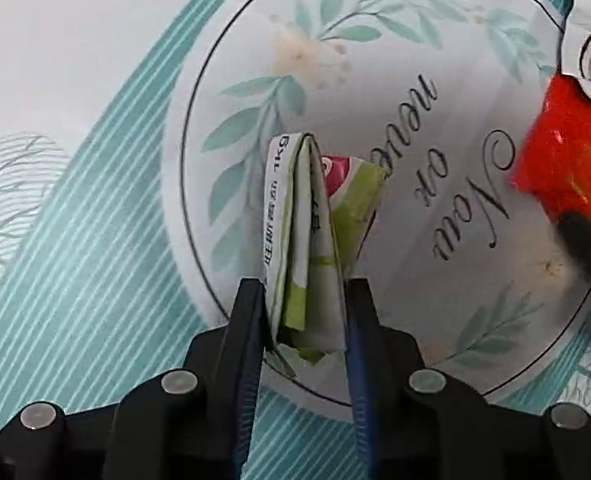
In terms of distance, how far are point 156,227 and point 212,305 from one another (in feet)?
0.104

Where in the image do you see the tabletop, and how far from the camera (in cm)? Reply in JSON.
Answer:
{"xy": [14, 8], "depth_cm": 13.5}

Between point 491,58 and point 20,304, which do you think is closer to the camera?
point 20,304

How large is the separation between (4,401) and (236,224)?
11.1cm

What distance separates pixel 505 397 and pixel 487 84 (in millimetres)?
129

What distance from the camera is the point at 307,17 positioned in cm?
15.3

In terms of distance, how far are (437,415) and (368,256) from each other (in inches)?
3.81

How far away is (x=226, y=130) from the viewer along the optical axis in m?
0.151

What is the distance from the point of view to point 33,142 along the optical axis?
5.53 inches

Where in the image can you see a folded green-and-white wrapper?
(311,244)

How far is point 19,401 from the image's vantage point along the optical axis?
144 mm

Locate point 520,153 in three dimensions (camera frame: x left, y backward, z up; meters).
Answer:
(-0.090, -0.170, 0.032)

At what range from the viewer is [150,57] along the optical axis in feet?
0.476

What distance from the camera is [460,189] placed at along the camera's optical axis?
16.7cm

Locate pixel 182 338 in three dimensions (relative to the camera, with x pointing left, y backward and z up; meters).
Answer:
(0.037, -0.153, -0.034)

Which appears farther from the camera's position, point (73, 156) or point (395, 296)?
point (395, 296)

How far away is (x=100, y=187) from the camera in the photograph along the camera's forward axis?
0.477 feet

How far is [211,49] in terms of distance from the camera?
0.148 metres

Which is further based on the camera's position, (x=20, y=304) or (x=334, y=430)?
(x=334, y=430)
